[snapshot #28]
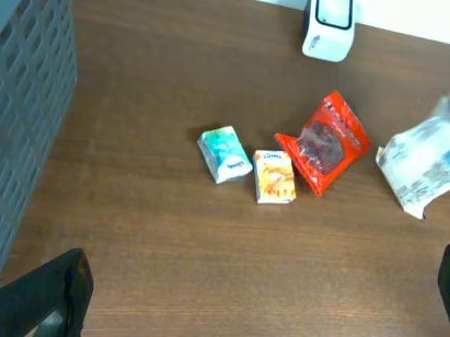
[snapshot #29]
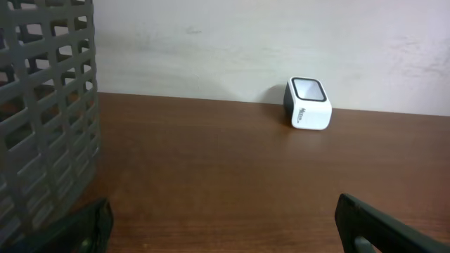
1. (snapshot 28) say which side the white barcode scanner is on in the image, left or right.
right
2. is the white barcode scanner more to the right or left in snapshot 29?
right
